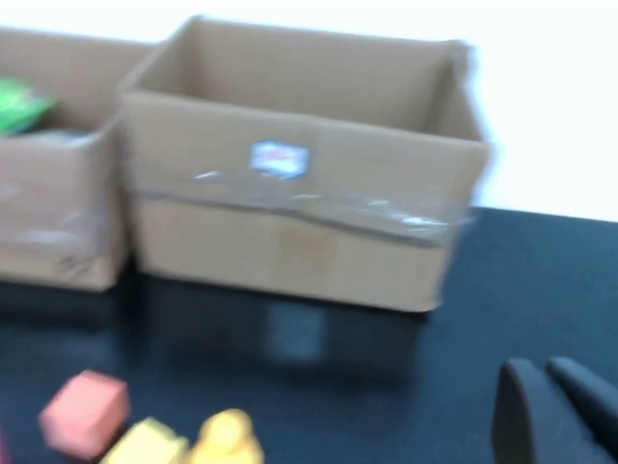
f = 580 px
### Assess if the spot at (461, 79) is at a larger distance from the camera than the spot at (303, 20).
nope

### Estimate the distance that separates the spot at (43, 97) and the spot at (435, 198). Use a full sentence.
In the real scene, the spot at (43, 97) and the spot at (435, 198) are separated by 18.2 in, point to point.

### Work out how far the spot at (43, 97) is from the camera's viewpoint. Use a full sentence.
In this image, the depth of the spot at (43, 97) is roughly 26.1 in.

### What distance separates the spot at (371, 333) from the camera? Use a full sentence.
The spot at (371, 333) lies at roughly 21.0 in from the camera.

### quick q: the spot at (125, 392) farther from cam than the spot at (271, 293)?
nope

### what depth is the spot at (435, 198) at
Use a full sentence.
The image puts the spot at (435, 198) at a depth of 17.9 in.

